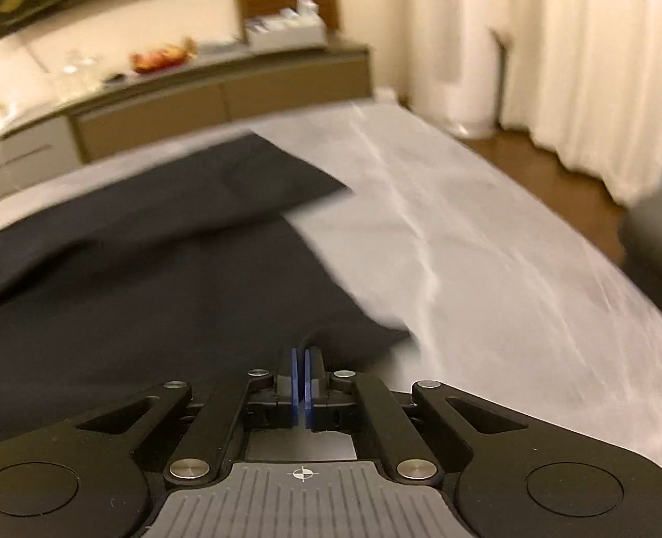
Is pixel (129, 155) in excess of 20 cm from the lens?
yes

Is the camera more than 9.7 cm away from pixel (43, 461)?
no

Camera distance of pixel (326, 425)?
8.8 cm

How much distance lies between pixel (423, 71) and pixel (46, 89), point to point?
168.3 cm

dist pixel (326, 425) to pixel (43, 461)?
6.4 cm

